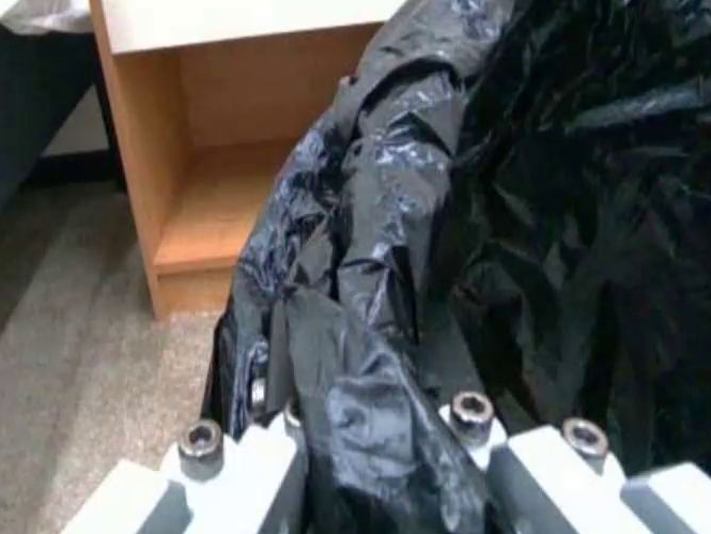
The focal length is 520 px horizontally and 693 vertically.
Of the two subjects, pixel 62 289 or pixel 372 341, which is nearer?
pixel 372 341

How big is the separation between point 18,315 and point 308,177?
738 mm

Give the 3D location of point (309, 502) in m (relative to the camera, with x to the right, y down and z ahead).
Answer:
(-0.009, 0.032, 0.093)

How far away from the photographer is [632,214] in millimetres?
198

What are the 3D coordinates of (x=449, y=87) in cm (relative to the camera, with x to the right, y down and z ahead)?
(2.2, -3.2, 12.8)

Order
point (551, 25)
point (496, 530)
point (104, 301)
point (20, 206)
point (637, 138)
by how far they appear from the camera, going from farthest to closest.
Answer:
point (20, 206), point (104, 301), point (637, 138), point (551, 25), point (496, 530)

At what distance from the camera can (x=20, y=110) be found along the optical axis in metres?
0.549

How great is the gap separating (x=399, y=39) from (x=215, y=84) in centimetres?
81.8

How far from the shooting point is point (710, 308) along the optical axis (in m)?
0.202

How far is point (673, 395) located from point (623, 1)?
0.374 ft

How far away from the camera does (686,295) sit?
8.01 inches

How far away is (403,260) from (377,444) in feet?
0.104

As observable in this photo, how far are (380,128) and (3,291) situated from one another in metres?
0.833

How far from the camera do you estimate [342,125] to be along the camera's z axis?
0.143m

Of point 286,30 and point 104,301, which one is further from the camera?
point 104,301

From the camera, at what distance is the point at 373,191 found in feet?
0.373

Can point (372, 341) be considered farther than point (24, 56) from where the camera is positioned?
No

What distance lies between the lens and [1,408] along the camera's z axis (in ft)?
1.937

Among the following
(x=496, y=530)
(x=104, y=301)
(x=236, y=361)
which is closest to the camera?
(x=496, y=530)

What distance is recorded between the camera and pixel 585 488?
0.081 meters

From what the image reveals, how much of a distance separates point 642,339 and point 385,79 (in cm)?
13.9

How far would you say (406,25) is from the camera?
14.1cm

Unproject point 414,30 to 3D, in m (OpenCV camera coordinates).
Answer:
(0.015, -0.046, 0.138)
